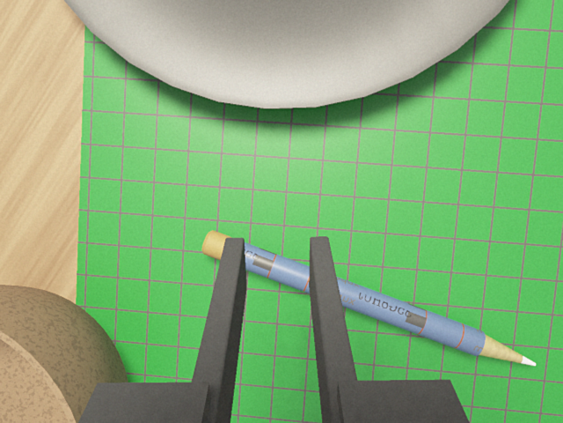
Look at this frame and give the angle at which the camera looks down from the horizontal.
84 deg
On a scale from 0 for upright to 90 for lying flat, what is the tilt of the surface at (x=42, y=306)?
8 deg
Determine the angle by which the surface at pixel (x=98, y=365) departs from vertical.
7 deg
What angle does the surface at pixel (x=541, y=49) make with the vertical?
90 deg
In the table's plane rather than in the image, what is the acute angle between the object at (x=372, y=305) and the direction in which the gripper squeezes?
21 deg
